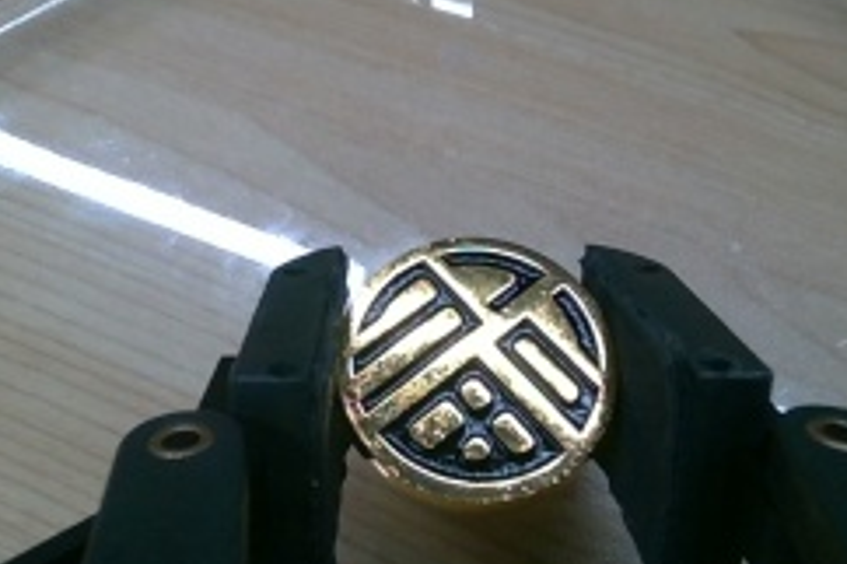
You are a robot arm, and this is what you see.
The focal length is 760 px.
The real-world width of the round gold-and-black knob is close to 2.9 centimeters.
